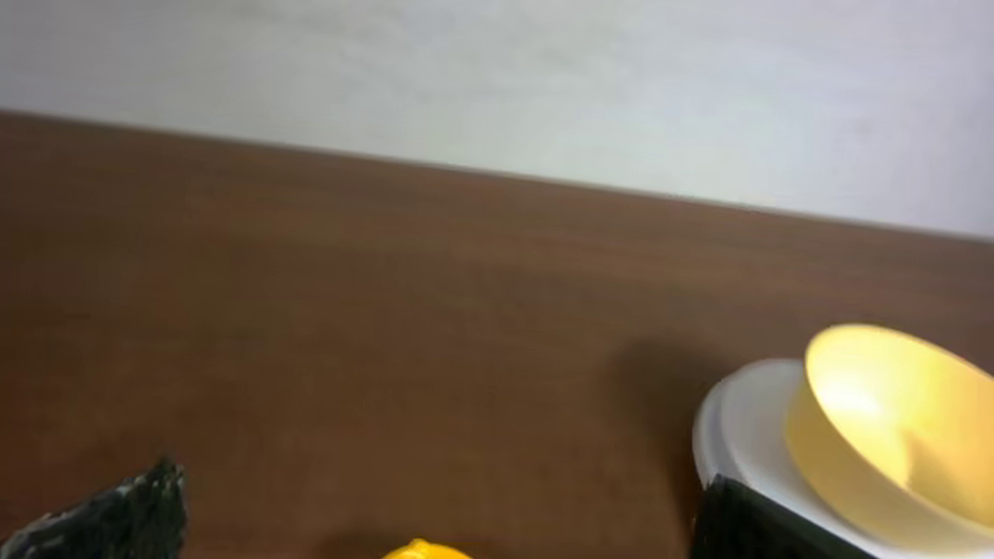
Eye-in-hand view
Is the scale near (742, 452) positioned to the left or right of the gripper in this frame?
Right
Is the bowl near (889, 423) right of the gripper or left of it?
Right
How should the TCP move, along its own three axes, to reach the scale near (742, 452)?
Right: 6.2 inches; down: 4.9 inches; forward: 6.2 inches
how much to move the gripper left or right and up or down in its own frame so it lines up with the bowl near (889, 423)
Right: 9.9 inches; down: 4.9 inches
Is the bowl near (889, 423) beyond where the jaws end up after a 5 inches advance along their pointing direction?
Yep
